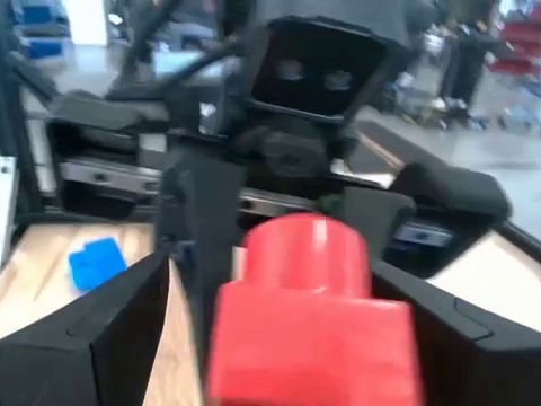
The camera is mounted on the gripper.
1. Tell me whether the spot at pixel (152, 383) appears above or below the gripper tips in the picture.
below
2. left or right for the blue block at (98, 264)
left
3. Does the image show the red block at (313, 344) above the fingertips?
no
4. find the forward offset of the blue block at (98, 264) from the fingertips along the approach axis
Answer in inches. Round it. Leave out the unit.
11
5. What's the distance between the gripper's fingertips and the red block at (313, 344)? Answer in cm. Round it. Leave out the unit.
5
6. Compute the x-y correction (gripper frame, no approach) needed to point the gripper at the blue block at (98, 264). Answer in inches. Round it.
left: 6, down: 6
